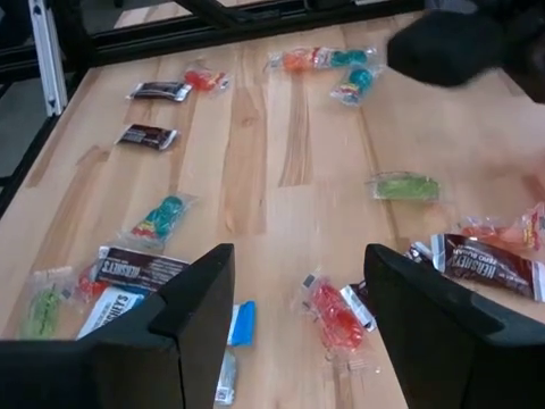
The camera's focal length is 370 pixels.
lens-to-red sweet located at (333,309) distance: 237 mm
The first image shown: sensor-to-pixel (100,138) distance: 429 mm
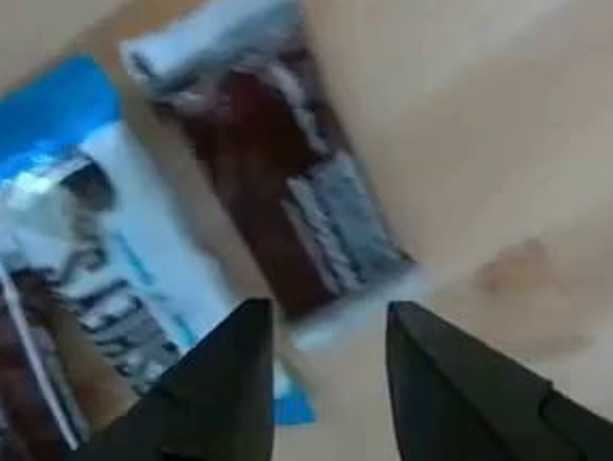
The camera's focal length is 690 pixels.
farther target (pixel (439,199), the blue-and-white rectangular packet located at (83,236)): Pixel (439,199)
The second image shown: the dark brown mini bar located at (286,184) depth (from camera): 131 mm
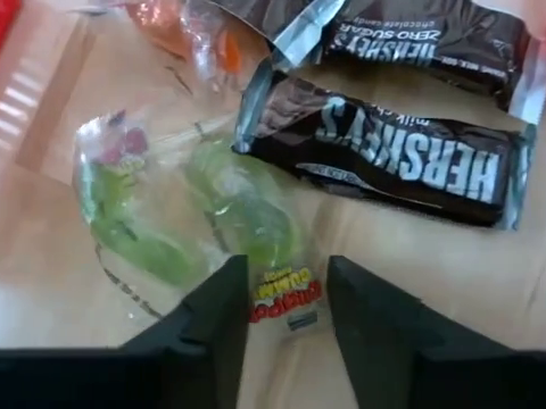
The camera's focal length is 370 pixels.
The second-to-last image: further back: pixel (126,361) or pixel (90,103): Pixel (126,361)
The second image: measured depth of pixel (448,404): 80 mm
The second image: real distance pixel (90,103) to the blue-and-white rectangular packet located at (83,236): 24 mm
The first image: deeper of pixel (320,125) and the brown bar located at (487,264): Pixel (320,125)
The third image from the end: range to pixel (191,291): 75 mm
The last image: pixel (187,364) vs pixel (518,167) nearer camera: Pixel (187,364)
